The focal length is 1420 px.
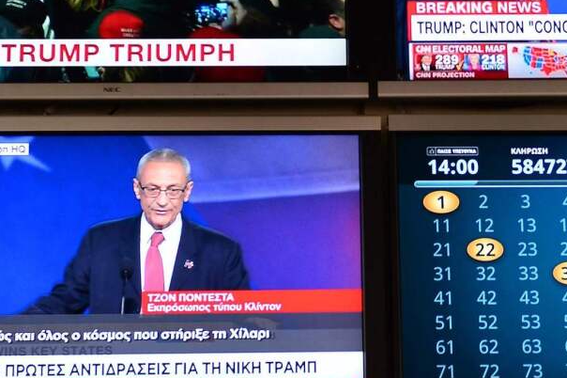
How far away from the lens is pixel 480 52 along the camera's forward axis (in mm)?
4782

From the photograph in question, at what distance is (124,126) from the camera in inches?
187

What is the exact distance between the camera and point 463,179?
471 cm

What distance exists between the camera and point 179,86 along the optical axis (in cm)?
476

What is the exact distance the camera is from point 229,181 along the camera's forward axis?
15.5ft

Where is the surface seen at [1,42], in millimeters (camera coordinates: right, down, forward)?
(-950, -492, 4800)

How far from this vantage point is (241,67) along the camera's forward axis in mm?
4786

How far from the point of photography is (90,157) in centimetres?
473

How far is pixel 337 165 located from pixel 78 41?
97cm

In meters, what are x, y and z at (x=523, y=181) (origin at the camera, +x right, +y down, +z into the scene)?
(0.80, -0.02, 4.71)

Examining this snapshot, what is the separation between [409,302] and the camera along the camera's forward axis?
182 inches

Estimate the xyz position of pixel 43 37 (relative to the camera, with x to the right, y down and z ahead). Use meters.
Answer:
(-0.81, -0.51, 4.81)

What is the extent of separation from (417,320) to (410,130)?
0.63 m

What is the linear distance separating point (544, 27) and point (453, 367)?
3.89 ft

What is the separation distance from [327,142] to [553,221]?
793mm

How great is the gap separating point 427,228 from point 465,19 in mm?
731

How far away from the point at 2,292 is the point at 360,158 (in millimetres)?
1247

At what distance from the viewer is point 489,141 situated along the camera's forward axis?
4735 millimetres
